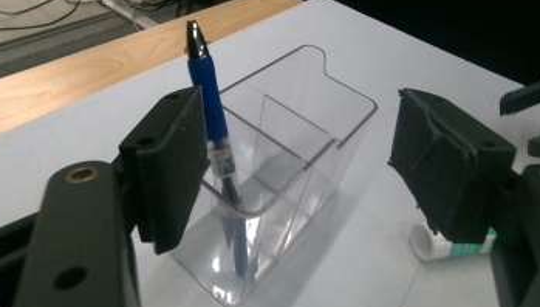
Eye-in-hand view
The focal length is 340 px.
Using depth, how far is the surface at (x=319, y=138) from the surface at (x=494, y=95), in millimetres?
339
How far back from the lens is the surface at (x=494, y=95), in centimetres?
40.9
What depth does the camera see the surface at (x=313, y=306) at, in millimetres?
203
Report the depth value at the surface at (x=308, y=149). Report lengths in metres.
0.200
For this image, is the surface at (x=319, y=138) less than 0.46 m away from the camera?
Yes.
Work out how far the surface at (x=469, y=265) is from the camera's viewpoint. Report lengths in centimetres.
23.7
